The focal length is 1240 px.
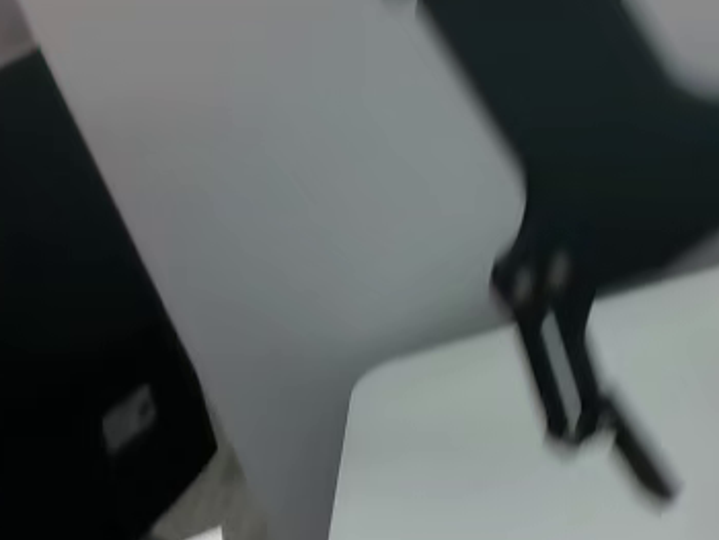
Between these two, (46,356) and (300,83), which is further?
(46,356)

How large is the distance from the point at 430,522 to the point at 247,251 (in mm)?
249

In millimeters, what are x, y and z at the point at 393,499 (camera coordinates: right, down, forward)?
(18, 120, 642)

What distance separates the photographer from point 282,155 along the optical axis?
2.498ft

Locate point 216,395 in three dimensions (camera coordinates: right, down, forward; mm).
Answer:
(-96, 85, 841)

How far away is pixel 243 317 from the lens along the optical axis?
0.813 meters

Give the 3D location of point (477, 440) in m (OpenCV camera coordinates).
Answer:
(0.063, 0.092, 0.662)

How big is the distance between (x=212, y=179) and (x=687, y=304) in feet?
0.969

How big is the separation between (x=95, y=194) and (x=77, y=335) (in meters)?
0.100

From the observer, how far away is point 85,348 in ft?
2.898

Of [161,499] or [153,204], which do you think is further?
[161,499]

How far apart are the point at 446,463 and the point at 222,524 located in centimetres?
154.7

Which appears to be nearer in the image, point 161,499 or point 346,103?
point 346,103

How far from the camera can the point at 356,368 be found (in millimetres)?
821

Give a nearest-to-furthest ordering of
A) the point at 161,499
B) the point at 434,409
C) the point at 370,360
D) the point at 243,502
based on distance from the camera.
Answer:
the point at 434,409 < the point at 370,360 < the point at 161,499 < the point at 243,502

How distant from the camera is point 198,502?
7.373ft

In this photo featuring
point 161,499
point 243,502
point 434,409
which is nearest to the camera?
point 434,409

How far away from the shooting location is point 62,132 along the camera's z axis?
85.3cm

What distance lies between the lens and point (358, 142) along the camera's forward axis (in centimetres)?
75.5

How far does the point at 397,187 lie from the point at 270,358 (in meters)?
0.149

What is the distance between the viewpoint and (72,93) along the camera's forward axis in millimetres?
757

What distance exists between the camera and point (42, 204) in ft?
2.772

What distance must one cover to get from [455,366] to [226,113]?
20.4cm
